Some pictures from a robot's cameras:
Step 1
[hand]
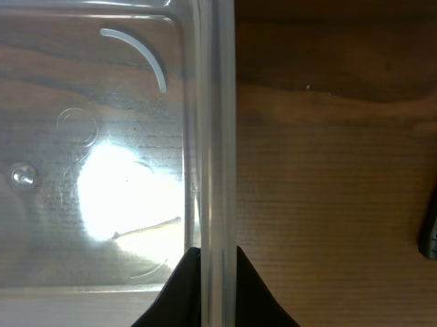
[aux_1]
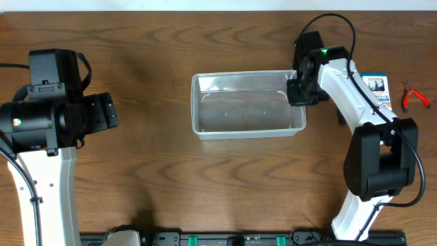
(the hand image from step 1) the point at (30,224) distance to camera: 16.5 cm
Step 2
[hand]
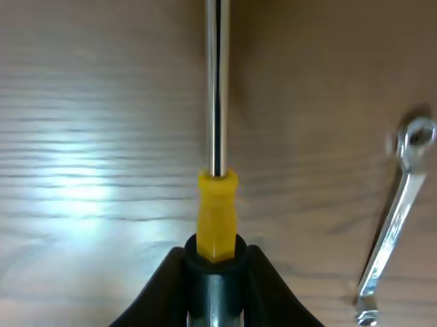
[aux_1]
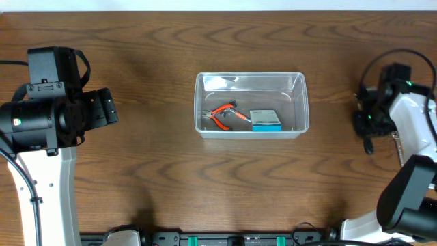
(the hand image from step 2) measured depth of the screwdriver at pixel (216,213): 7.9 cm
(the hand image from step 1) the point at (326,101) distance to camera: 15.1 cm
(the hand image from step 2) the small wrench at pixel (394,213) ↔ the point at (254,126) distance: 10.6 cm
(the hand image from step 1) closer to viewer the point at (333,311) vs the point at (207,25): the point at (207,25)
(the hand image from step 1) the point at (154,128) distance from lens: 15.0 cm
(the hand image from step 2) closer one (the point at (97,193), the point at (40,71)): the point at (40,71)
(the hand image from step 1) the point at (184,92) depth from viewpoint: 14.4 cm
